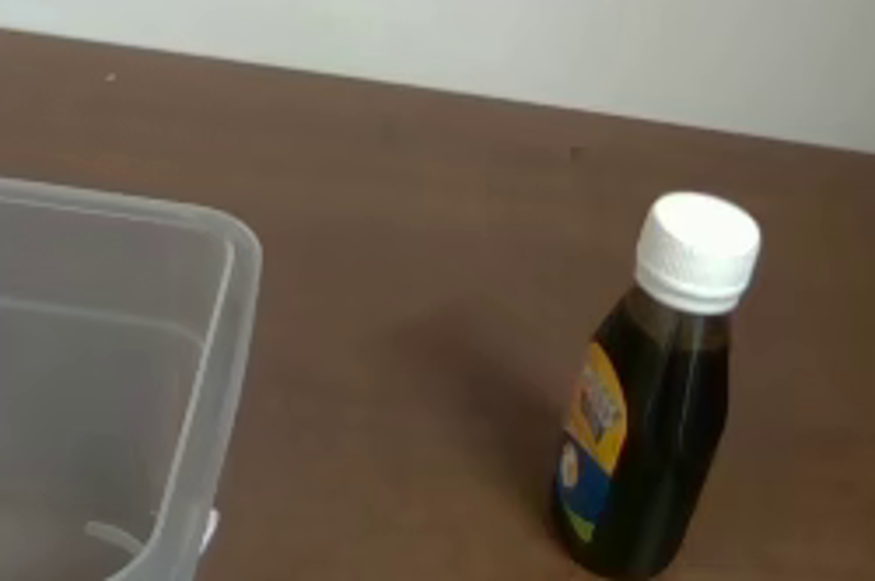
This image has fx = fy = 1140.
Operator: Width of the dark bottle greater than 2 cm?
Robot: yes
